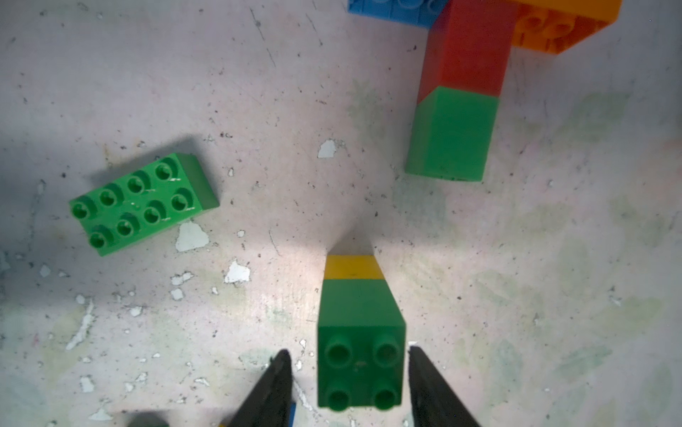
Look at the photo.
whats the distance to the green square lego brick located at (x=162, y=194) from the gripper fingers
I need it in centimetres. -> 12.5
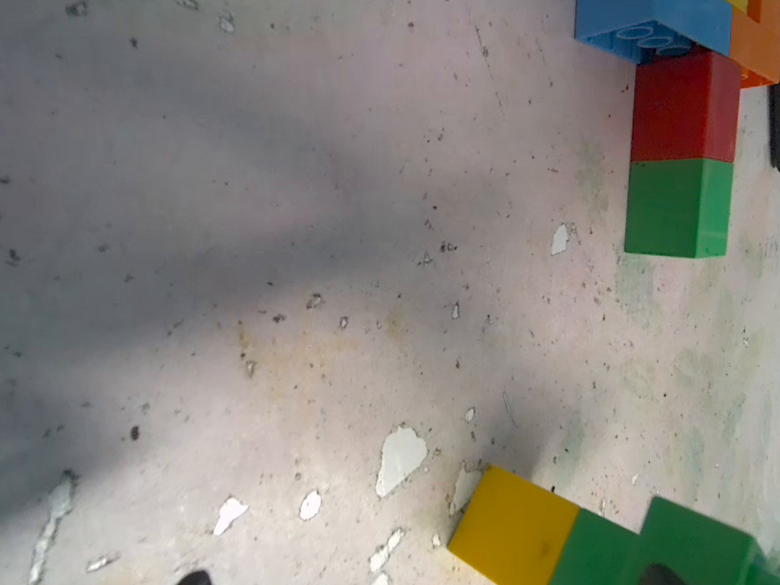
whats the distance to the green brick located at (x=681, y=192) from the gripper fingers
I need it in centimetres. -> 18.4
